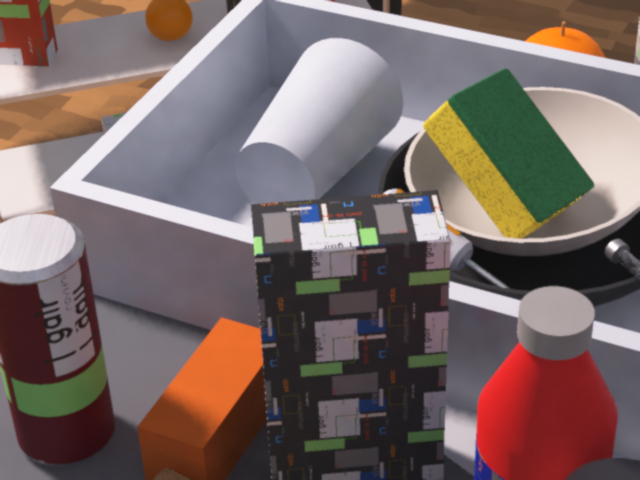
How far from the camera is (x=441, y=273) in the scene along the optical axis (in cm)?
65.3

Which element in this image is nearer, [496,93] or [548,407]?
[548,407]

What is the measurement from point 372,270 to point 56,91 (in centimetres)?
125.6

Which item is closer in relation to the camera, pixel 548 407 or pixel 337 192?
pixel 548 407

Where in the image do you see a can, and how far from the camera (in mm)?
(52, 342), 712 mm

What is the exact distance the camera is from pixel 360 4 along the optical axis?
77.93 inches

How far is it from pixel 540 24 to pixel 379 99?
4.673 ft

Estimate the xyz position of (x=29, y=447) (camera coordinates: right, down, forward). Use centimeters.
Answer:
(-15.3, 10.9, 76.3)

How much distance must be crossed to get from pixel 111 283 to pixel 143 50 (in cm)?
107.8

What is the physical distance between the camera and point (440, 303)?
2.178 ft

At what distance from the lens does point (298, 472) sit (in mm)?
725

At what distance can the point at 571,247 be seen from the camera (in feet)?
2.707

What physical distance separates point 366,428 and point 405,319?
7.2 centimetres

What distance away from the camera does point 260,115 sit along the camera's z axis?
3.350 feet

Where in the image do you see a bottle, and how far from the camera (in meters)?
[546,396], 0.584 meters

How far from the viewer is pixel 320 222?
0.654 meters

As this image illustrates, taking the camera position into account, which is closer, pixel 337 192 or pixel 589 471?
pixel 589 471

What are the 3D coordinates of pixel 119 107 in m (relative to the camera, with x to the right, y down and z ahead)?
(-0.298, -0.197, 2.147)

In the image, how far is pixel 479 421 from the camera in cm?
61.1
